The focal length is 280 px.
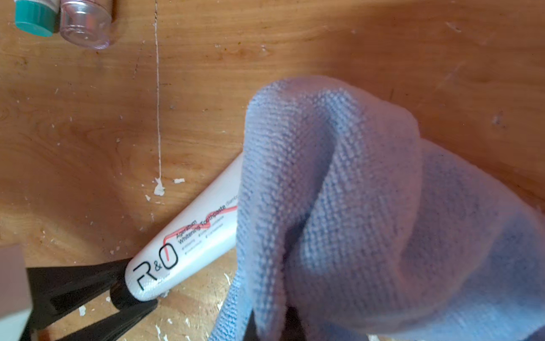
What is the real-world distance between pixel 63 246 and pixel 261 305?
286 millimetres

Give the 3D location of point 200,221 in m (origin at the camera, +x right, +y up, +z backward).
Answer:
(-0.046, -0.030, -0.186)

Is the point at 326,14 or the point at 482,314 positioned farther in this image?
the point at 326,14

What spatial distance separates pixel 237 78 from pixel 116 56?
0.123 m

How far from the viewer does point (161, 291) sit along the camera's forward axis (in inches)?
7.94

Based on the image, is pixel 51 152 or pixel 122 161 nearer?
pixel 122 161

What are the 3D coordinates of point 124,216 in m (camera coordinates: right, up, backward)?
(-0.125, -0.036, -0.244)

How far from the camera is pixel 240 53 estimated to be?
7.62 inches

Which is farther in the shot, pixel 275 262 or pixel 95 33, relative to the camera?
pixel 95 33

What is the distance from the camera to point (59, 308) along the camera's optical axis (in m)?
0.205

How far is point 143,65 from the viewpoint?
22.8cm

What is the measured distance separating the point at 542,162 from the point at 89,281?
270 millimetres

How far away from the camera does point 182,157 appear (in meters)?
0.218

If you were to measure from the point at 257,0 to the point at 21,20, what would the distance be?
21.6 cm

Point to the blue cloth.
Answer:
(360, 234)

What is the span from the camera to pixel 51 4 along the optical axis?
24.9cm

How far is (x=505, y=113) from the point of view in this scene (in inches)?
5.46

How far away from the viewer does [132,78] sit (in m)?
0.234
